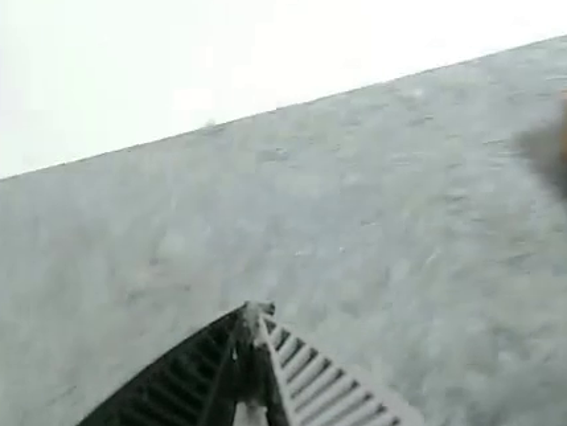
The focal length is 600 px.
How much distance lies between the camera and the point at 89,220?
42.8cm

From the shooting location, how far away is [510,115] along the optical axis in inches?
16.52

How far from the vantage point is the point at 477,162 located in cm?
38.7

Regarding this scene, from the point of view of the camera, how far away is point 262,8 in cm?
44.6

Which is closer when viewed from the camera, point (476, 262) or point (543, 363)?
point (543, 363)

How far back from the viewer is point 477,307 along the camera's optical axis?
0.976 ft

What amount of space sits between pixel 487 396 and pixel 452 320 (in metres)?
0.04

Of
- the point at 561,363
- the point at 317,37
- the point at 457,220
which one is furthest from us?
the point at 317,37

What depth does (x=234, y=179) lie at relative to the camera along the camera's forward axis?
1.412 ft

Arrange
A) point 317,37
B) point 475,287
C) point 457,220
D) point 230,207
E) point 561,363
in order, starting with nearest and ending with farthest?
point 561,363 → point 475,287 → point 457,220 → point 230,207 → point 317,37

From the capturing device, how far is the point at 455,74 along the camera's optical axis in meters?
0.48

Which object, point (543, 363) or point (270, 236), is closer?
point (543, 363)

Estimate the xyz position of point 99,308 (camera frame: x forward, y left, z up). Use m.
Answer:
(0.354, 0.110, -0.058)

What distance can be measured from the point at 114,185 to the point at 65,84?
0.09 meters

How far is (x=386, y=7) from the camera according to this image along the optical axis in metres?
0.46

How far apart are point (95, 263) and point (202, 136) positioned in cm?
14.7

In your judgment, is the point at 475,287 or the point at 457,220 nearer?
the point at 475,287

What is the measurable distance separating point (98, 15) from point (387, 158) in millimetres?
231

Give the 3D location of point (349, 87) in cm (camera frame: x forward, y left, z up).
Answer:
(49.2, -5.4, 10.2)

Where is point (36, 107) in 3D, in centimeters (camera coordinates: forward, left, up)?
(47.0, 19.4, 8.2)

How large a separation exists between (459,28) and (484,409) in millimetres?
320

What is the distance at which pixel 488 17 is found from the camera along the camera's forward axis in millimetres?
472
